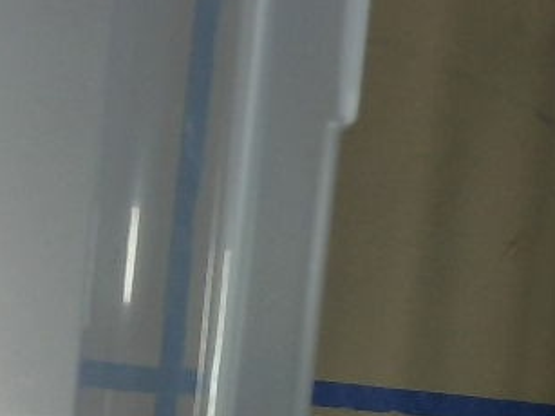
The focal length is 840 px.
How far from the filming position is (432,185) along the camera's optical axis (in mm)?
309

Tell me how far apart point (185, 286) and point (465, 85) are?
0.127 metres

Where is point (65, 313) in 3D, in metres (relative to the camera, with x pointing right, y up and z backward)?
(-0.076, -0.038, -0.312)

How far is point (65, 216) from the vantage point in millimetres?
310

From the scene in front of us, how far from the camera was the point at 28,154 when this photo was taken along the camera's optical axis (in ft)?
1.015

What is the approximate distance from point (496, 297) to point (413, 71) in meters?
0.090

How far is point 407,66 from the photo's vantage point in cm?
30.7

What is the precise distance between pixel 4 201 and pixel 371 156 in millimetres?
132

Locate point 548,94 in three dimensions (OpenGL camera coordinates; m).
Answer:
(0.101, 0.042, -0.307)

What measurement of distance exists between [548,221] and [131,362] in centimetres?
16.4

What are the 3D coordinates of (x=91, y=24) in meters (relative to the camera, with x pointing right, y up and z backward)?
(-0.065, 0.064, -0.307)

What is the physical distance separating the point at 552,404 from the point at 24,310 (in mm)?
200

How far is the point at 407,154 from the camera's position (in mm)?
309

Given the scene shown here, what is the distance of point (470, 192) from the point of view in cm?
30.9

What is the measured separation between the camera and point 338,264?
0.311 meters

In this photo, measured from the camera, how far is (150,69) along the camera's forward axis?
30.8cm

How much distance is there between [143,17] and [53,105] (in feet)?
0.147

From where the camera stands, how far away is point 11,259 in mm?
311
